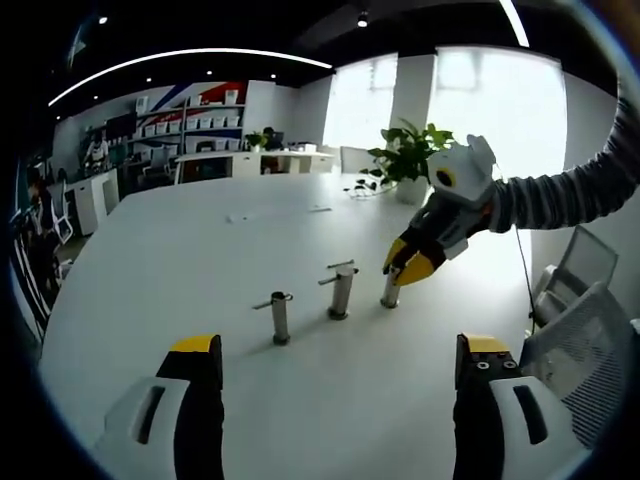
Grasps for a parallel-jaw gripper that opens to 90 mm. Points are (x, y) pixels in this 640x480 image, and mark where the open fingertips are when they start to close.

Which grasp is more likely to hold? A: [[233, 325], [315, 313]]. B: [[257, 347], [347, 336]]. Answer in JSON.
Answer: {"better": "A", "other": "misses"}

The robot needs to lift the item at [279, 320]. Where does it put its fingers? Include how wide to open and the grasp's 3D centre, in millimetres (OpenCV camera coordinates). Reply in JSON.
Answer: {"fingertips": [[257, 310], [298, 325]], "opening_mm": 45, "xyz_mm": [-55, 72, 192]}

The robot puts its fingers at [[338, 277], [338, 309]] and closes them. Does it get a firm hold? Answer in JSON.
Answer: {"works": true}

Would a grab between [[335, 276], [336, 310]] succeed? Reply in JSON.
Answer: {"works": true}

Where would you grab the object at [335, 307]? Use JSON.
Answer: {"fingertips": [[314, 294], [361, 291]]}

